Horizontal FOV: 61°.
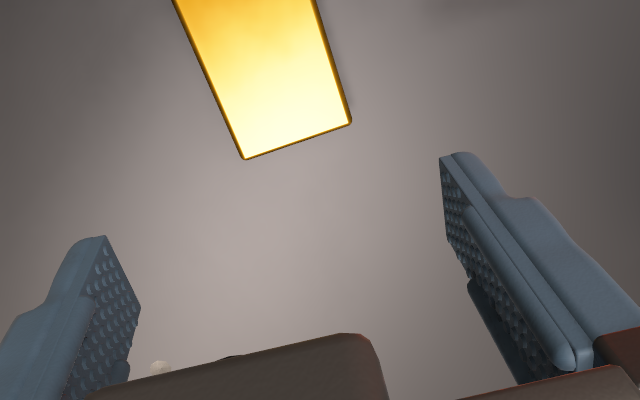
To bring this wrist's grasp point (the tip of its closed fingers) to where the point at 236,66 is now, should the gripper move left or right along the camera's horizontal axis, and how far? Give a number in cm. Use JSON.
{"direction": "left", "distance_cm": 2.8}

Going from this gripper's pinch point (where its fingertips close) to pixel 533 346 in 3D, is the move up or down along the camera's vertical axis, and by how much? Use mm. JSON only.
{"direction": "down", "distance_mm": 18}

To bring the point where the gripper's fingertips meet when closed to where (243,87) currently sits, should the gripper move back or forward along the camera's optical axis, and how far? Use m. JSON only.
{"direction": "forward", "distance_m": 0.096}

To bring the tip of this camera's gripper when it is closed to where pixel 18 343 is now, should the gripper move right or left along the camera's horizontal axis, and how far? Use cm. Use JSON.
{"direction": "left", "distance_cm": 5.4}

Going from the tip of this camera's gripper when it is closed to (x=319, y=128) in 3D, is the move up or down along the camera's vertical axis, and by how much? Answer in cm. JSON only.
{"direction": "up", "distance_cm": 4.6}

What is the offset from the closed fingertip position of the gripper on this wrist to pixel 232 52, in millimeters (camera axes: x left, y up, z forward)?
(29, 77, 87)

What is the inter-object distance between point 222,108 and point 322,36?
5.8 centimetres

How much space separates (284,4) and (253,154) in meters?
0.074

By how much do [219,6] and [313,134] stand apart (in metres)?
0.074

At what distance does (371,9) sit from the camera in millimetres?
254

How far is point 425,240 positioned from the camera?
0.324 metres

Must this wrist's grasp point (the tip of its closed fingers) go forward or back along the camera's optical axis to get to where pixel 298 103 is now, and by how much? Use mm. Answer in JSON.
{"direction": "forward", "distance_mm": 103}

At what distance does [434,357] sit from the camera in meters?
0.375

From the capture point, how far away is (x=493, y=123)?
0.953ft

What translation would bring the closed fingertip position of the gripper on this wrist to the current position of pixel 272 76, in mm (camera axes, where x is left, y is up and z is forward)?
(11, 68, 95)

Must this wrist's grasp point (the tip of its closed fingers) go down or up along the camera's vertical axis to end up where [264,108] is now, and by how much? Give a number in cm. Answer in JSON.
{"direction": "up", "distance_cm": 5.4}

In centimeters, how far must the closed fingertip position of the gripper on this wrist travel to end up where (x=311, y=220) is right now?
15.1

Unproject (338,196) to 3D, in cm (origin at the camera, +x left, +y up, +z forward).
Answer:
(-1.0, 0.2, 30.2)

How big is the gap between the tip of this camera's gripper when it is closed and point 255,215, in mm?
147

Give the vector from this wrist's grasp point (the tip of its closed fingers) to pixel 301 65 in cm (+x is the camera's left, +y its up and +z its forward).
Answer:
(-0.2, 7.3, 9.4)
